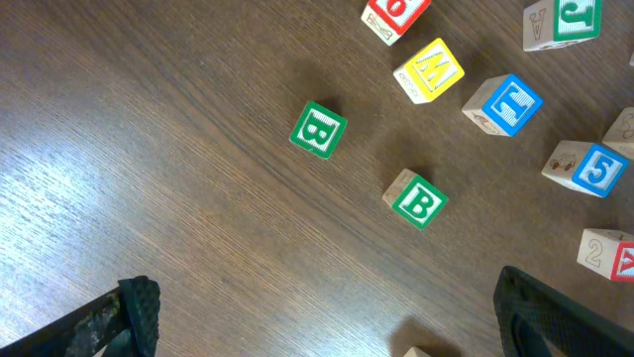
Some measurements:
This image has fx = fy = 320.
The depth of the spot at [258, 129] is 24.4 centimetres.
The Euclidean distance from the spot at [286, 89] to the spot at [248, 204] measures 9.4 centimetres.
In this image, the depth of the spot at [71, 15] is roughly 22.9 centimetres.
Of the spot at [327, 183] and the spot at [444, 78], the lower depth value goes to the spot at [444, 78].
